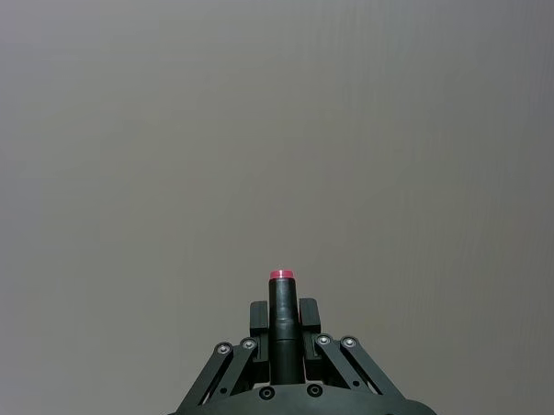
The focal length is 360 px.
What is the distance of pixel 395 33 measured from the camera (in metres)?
0.244

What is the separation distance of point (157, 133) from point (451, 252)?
243 mm

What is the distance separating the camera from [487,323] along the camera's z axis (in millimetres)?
281

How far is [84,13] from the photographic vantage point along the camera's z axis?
296 millimetres

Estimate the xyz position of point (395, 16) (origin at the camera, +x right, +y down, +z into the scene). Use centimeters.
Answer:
(8.0, -12.9, 24.2)

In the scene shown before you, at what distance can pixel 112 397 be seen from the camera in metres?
0.305

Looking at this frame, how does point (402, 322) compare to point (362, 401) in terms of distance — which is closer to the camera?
point (362, 401)

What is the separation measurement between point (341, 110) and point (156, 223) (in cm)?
16.5

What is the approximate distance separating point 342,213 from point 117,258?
185 millimetres

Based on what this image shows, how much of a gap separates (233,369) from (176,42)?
0.798 ft

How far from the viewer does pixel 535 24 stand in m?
0.240

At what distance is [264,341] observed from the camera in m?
0.143

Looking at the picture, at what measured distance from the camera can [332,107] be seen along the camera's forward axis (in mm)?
255

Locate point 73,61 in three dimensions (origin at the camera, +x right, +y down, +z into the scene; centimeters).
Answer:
(-17.2, -12.3, 30.1)

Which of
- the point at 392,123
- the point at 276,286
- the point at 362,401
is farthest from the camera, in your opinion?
the point at 392,123

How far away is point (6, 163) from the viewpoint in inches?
12.73

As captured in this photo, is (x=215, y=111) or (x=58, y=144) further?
(x=58, y=144)

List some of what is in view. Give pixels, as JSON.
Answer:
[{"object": "red end cap", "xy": [282, 274]}]
